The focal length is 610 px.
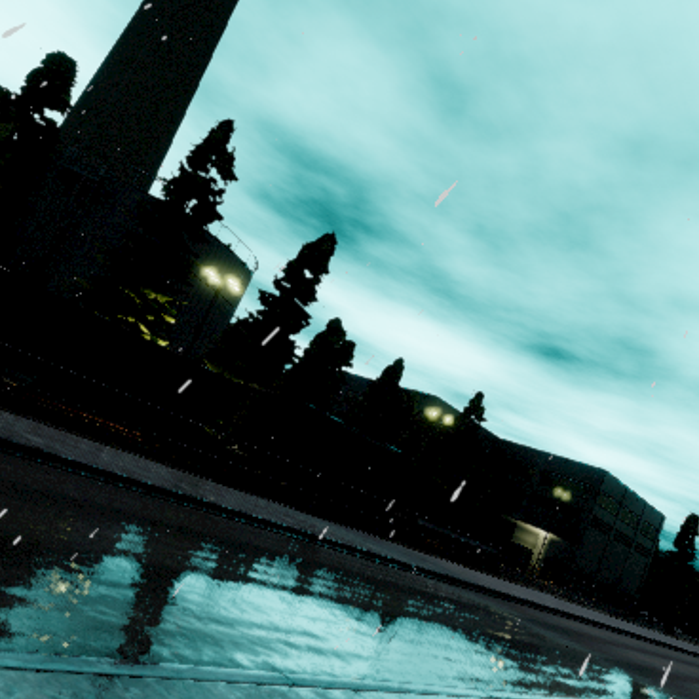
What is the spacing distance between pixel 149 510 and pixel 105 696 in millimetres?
11052

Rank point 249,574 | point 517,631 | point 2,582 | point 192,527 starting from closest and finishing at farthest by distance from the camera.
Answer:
1. point 2,582
2. point 249,574
3. point 192,527
4. point 517,631

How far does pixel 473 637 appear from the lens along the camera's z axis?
17758mm

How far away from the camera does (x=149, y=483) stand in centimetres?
1860

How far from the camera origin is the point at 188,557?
515 inches

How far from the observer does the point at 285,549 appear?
62.3 feet

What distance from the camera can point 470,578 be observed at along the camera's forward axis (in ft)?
108

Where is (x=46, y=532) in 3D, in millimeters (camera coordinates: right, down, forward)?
(-5192, 3222, 10710)

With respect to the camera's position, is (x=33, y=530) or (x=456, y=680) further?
(x=456, y=680)

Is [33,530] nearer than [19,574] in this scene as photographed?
No

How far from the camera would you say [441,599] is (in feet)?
74.2

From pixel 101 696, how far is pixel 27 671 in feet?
2.25

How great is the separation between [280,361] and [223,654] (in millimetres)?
32823

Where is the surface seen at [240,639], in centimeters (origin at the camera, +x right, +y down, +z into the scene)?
(-167, 457, 943)

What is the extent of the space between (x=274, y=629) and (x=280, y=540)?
9.89 metres

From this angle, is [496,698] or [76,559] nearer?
[76,559]

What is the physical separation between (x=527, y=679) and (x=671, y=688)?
50.3ft

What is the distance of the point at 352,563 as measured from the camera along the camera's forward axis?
870 inches

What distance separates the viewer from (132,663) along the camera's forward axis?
6458 mm

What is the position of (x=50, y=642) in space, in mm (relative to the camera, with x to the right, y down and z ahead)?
(-3304, 3301, 6851)

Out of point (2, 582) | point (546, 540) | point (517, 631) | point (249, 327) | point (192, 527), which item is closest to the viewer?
point (2, 582)

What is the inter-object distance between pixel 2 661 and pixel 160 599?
174 inches

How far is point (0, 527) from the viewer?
10.0 m
